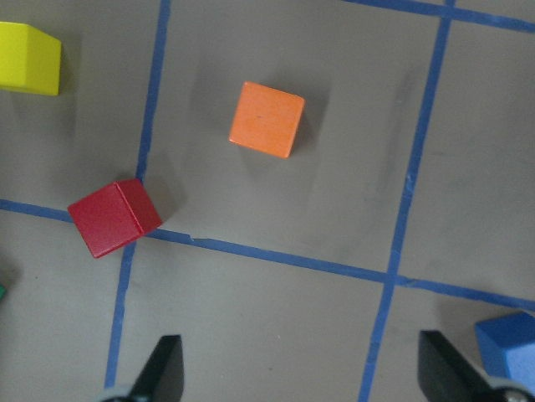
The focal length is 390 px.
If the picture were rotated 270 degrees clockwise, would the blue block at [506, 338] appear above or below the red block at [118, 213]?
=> above
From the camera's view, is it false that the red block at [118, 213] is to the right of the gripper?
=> yes
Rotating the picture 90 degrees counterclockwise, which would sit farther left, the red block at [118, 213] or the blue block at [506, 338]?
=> the red block
